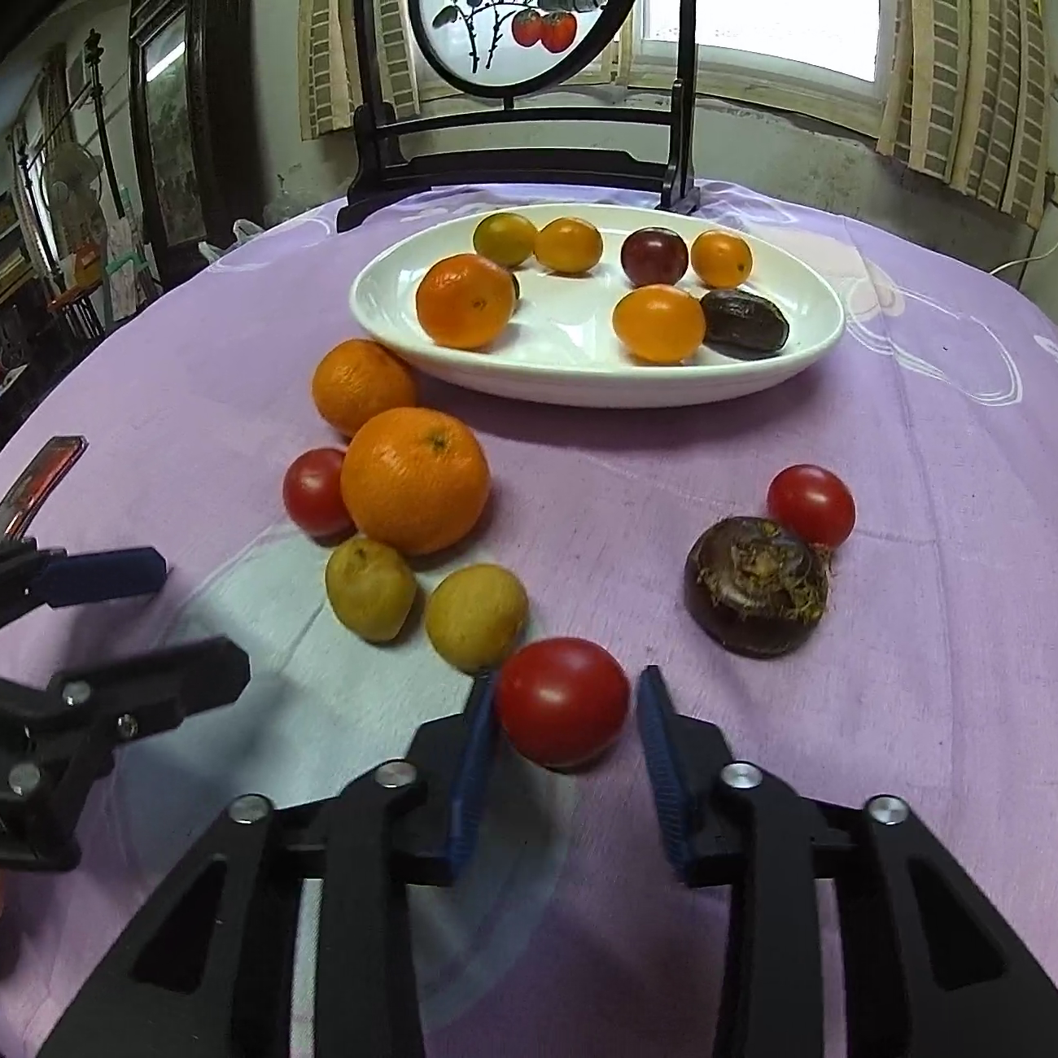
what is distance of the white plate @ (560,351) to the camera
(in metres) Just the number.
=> 0.213
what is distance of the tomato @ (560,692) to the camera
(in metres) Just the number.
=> 0.102
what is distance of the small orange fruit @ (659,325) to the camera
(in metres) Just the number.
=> 0.186
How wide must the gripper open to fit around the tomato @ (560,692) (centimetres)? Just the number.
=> 3.0
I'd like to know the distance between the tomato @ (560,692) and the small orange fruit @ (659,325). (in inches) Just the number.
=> 6.0
